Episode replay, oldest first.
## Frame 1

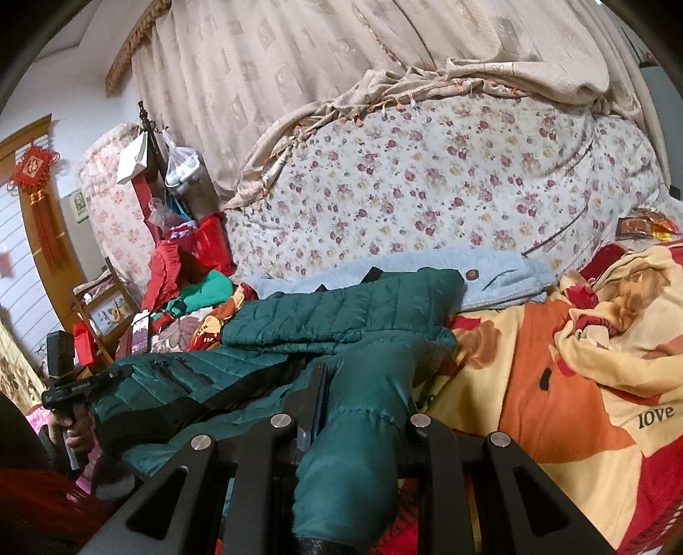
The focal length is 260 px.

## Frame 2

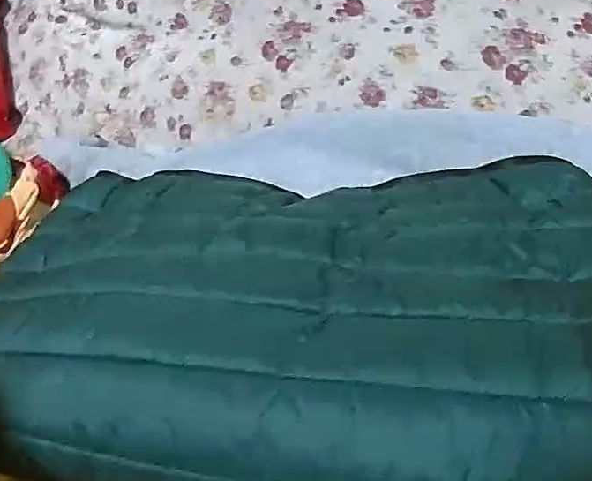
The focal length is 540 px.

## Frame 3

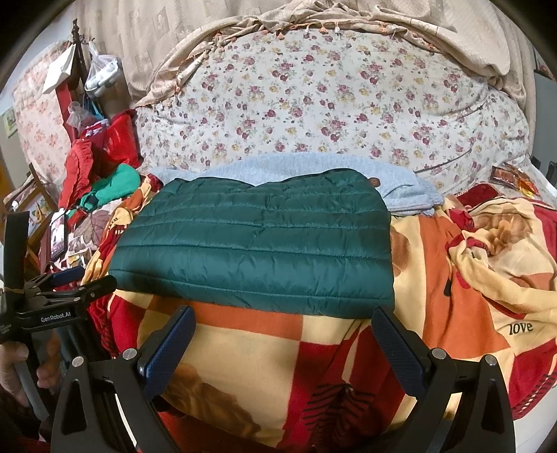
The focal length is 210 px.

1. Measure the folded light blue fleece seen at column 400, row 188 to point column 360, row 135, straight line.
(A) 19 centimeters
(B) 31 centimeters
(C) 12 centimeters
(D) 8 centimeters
A
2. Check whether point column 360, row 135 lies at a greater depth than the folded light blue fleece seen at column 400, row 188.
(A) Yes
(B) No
A
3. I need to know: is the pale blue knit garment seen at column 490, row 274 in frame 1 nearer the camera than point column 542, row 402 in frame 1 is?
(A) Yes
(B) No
B
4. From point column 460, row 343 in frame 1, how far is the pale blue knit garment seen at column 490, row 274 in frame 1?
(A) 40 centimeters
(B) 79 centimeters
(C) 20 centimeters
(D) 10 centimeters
C
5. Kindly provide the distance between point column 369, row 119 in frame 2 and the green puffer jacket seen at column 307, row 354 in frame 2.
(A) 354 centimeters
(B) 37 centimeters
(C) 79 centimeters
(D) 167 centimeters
B
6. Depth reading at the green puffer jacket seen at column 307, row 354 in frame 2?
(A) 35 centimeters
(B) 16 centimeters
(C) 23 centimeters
C
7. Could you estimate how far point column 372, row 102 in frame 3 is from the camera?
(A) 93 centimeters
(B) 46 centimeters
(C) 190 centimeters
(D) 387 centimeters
B
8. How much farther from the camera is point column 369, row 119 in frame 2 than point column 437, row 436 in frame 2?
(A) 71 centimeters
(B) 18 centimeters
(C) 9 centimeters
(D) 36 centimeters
D
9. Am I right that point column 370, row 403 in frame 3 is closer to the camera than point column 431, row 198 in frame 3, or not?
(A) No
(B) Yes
B
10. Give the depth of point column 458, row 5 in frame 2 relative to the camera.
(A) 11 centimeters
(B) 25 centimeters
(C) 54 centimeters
C
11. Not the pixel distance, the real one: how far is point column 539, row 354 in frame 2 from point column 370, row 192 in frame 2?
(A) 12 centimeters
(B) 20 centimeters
B
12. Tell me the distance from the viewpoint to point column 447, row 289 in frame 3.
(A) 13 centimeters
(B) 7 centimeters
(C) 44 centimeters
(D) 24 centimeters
D
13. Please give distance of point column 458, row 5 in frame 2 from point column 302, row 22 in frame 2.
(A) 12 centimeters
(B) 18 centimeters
B
